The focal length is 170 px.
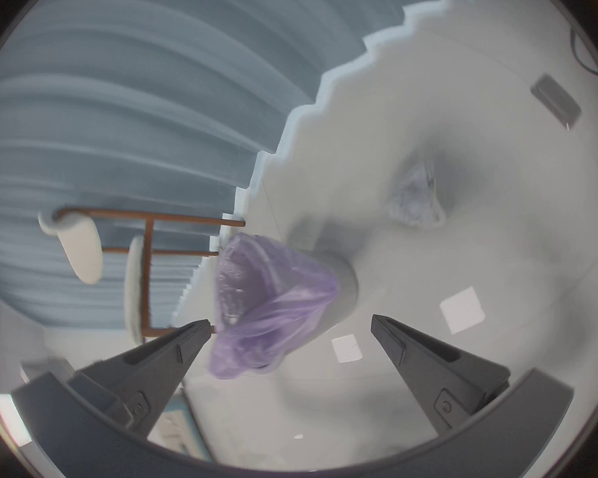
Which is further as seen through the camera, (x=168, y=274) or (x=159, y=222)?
(x=168, y=274)

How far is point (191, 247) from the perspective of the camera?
2.883 ft

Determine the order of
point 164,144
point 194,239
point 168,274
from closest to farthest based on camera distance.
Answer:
point 164,144
point 194,239
point 168,274

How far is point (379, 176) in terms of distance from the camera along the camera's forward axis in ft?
1.173

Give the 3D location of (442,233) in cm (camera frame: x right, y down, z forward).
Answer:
(26.1, -0.9, 26.4)

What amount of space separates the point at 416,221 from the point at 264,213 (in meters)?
0.522

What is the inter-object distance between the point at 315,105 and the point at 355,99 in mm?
145

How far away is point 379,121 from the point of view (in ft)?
1.165

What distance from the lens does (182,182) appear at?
1.980ft

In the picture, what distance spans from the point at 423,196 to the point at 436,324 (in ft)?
0.761

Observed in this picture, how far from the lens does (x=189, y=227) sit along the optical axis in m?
0.767

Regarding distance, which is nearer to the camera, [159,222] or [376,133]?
[376,133]

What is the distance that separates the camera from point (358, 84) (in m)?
0.393

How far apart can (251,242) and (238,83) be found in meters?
0.510

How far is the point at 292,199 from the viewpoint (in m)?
0.553

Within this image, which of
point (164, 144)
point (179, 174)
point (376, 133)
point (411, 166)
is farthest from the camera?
point (179, 174)

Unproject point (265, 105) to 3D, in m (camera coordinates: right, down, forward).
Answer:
(-0.108, -0.446, 0.488)

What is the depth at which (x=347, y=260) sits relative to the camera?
403mm

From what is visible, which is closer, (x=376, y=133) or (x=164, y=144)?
(x=376, y=133)

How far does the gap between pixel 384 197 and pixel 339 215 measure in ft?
0.388

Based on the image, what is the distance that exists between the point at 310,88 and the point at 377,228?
0.472 metres

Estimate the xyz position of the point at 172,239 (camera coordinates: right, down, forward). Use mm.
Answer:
(-672, 5, 794)

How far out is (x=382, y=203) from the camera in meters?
0.351
